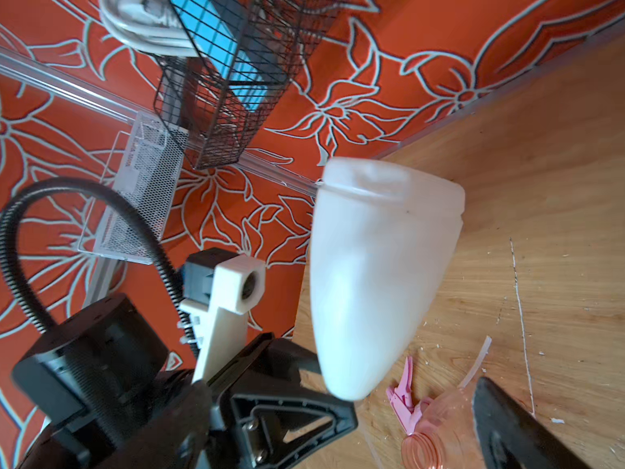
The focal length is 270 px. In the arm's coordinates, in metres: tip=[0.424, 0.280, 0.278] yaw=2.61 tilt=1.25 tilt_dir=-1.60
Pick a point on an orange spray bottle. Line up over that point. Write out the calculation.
Orange spray bottle: pixel (439, 446)
Going straight down, the gripper lands at: (605, 402)
Gap right in the image ≈ -0.079 m
Gap up in the image ≈ -0.029 m
Image right, in the arm's axes = (cos(yaw), sin(yaw)) = (cos(2.61), sin(2.61)) = (-0.862, 0.507)
Image up, in the arm's axes = (-sin(yaw), cos(yaw)) = (-0.507, -0.862)
Move = gap right × image right + gap up × image up = -0.079 × (-0.862, 0.507) + (-0.029) × (-0.507, -0.862) = (0.083, -0.015) m
Target = tip + move = (0.424, 0.280) + (0.083, -0.015) = (0.507, 0.265) m
Distance to move = √(0.083² + (-0.015)²) = 0.084 m
Lined up to begin with (within 0.02 m)? 0.084 ≥ 0.02, so no
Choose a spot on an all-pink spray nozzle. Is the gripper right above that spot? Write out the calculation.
All-pink spray nozzle: pixel (404, 392)
Going straight down, the gripper lands at: (605, 402)
Gap right in the image ≈ -0.207 m
Gap up in the image ≈ 0.011 m
Image right, in the arm's axes = (cos(yaw), sin(yaw)) = (cos(2.61), sin(2.61)) = (-0.862, 0.507)
Image up, in the arm's axes = (-sin(yaw), cos(yaw)) = (-0.507, -0.862)
Move = gap right × image right + gap up × image up = -0.207 × (-0.862, 0.507) + 0.011 × (-0.507, -0.862) = (0.173, -0.114) m
Target = tip + move = (0.424, 0.280) + (0.173, -0.114) = (0.597, 0.166) m
Distance to move = √(0.173² + (-0.114)²) = 0.207 m
Lined up (within 0.02 m)? 0.207 ≥ 0.02, so no
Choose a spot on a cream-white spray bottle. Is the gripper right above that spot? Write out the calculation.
Cream-white spray bottle: pixel (379, 274)
Going straight down, the gripper lands at: (605, 402)
Gap right in the image ≈ -0.002 m
Gap up in the image ≈ 0.047 m
Image right, in the arm's axes = (cos(yaw), sin(yaw)) = (cos(2.61), sin(2.61)) = (-0.862, 0.507)
Image up, in the arm's axes = (-sin(yaw), cos(yaw)) = (-0.507, -0.862)
Move = gap right × image right + gap up × image up = -0.002 × (-0.862, 0.507) + 0.047 × (-0.507, -0.862) = (-0.022, -0.042) m
Target = tip + move = (0.424, 0.280) + (-0.022, -0.042) = (0.402, 0.238) m
Distance to move = √((-0.022)² + (-0.042)²) = 0.047 m
Lined up (within 0.02 m)? 0.047 ≥ 0.02, so no
